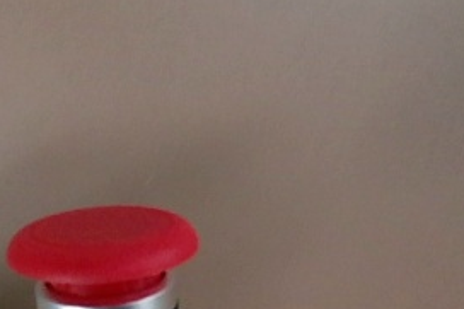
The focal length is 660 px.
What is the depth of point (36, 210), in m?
0.369
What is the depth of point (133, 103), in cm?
35.1
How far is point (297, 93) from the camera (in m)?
0.344
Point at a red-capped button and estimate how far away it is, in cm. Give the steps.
Position in the image: (101, 256)
Opposite edges: (7, 255), (193, 255)
Size in pixels = 193 - 7 = 186 px
Physical size ≈ 3.9 cm
Distance = focal length * physical size / size in pixels = 660 * 3.9 / 186 = 13.8 cm
